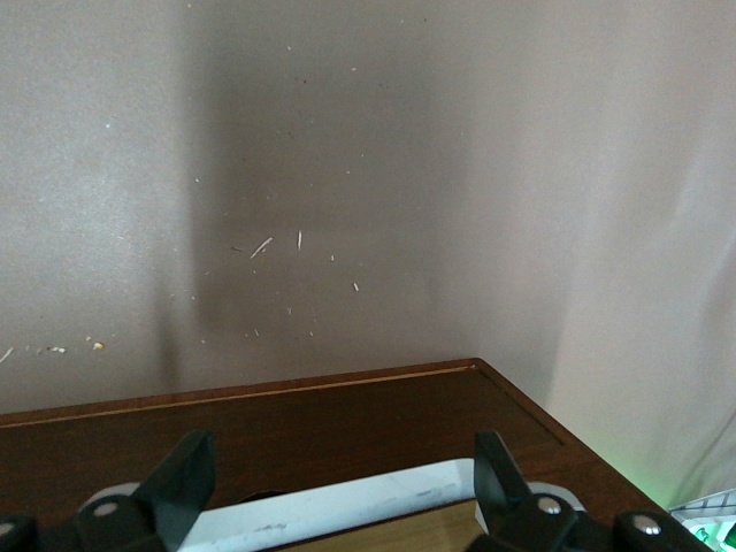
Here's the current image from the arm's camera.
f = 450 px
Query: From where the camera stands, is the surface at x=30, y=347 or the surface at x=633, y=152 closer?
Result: the surface at x=30, y=347
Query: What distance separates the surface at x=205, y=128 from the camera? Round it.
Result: 0.23 meters
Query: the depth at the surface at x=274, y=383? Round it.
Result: 0.29 meters
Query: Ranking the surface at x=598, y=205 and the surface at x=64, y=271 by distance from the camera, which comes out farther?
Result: the surface at x=598, y=205
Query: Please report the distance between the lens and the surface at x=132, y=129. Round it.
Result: 0.22 meters
